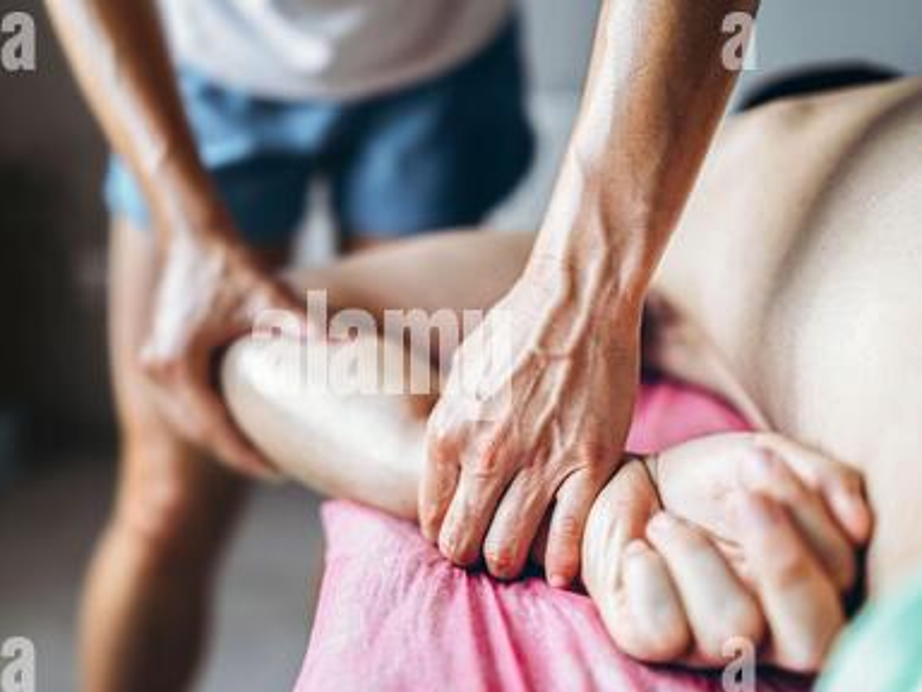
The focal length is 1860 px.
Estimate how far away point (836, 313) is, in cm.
103.6
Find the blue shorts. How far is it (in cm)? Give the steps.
Position in the image: (361, 152)
Edge pixels: (106, 181), (529, 133)
Size in the image = sqrt((529 - 106)**2 + (181 - 133)**2) = 426 px
True size ~ 38.0 cm
Depth = focal length * true size / size in the image = 1860 * 38.0 / 426 = 165.9 cm
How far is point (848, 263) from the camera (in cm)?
104.2
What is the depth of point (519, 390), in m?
1.028
